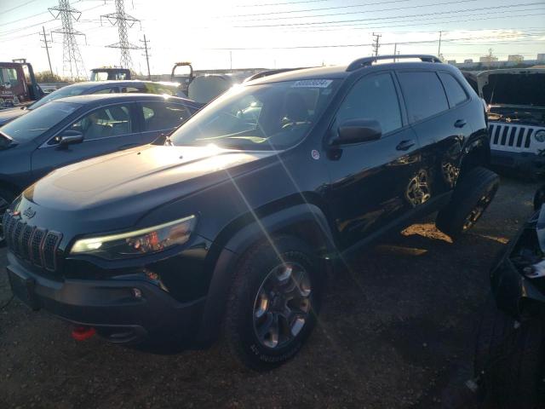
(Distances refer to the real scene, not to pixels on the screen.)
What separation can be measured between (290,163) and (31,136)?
379 centimetres

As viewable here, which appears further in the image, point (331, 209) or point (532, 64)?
point (532, 64)

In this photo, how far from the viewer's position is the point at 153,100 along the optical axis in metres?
5.68

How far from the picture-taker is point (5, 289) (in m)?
3.59

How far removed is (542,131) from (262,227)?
6.17 metres

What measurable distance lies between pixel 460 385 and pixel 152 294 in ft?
6.08

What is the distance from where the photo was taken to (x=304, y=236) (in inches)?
103

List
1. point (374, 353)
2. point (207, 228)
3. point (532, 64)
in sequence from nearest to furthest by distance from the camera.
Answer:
point (207, 228) → point (374, 353) → point (532, 64)

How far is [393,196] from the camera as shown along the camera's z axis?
3137 millimetres

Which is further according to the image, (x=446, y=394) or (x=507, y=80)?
(x=507, y=80)

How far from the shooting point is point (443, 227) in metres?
4.20

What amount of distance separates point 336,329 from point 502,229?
3.09m

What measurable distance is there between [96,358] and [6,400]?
52 cm

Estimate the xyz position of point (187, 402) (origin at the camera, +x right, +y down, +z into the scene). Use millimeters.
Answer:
(-487, 1138, 2273)

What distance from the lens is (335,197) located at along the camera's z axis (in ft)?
8.73

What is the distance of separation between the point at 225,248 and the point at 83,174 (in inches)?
48.2

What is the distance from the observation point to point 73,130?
4.84 m

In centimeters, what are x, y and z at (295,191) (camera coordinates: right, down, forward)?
(14, -8, 242)

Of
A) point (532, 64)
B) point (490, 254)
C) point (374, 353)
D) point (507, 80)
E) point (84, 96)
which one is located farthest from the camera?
point (532, 64)

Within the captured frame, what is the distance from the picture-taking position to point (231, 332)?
85.5 inches

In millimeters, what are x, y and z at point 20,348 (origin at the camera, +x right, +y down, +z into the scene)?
(-1772, 1013, 2775)

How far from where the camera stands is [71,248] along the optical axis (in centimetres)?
197
